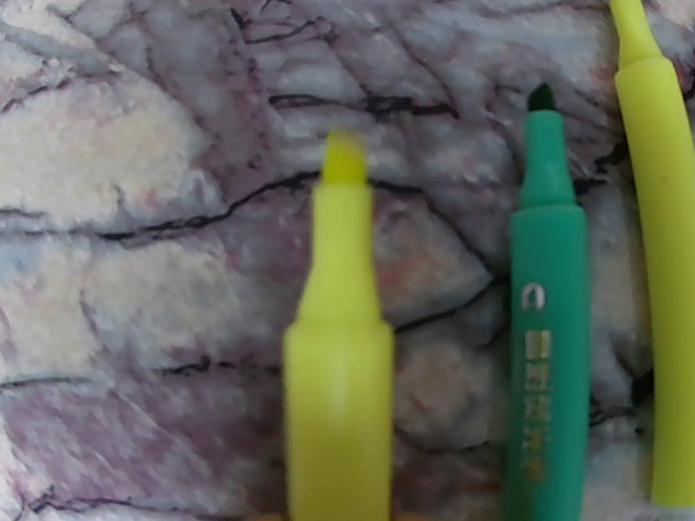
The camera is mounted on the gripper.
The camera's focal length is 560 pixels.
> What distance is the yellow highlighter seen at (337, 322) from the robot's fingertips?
1.4 inches from the fingertips.
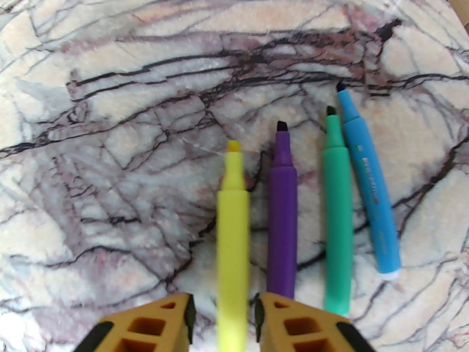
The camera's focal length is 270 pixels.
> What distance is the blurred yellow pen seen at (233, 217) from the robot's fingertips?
1.5 inches from the fingertips.
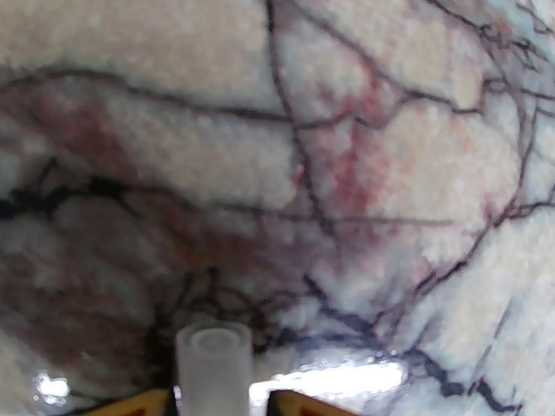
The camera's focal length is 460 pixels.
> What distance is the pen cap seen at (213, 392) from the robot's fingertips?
0.2 inches from the fingertips.
